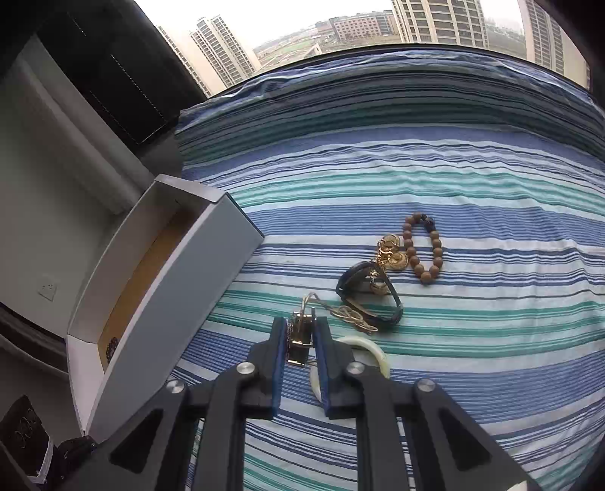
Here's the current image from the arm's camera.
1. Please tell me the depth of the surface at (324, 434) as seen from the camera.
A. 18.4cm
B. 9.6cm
A.
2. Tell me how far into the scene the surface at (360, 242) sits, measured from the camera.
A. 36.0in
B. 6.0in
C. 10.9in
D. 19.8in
C.
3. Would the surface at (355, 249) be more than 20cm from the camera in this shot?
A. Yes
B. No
A.
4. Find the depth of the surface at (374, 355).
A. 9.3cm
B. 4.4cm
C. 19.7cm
C.
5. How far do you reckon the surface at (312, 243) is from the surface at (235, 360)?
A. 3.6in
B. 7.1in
B.
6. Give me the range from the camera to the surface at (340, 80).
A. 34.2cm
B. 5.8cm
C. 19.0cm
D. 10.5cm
A.
